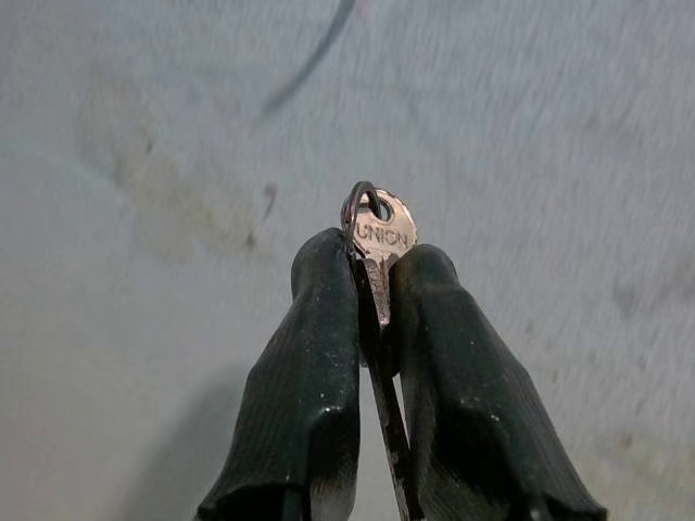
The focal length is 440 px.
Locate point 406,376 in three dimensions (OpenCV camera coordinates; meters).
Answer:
(0.010, 0.021, 0.075)

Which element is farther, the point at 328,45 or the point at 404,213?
the point at 328,45

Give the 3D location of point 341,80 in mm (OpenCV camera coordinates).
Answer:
(-2, -62, 154)

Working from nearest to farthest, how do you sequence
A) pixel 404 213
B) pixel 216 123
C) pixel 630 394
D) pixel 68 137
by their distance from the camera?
pixel 404 213 < pixel 630 394 < pixel 216 123 < pixel 68 137

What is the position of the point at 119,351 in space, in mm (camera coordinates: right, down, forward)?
(-131, 56, 250)

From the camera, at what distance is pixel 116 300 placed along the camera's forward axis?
0.24 m

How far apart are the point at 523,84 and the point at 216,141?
0.397 feet

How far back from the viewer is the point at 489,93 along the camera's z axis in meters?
0.14

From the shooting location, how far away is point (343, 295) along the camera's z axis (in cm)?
7.5

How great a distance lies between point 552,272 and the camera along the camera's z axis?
0.14 metres

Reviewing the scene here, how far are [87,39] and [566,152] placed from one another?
0.21 m

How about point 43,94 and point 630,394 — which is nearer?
point 630,394

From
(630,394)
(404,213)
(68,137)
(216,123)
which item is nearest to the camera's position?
(404,213)

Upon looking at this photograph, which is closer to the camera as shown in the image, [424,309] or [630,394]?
[424,309]

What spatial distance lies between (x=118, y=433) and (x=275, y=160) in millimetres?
214

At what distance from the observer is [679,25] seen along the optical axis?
0.11 meters

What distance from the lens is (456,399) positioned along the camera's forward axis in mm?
59

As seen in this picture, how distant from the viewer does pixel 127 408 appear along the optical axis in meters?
0.26

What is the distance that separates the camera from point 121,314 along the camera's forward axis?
0.24m

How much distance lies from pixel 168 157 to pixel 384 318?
0.15m

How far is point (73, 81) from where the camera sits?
0.21 metres

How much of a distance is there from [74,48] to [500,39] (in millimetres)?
190
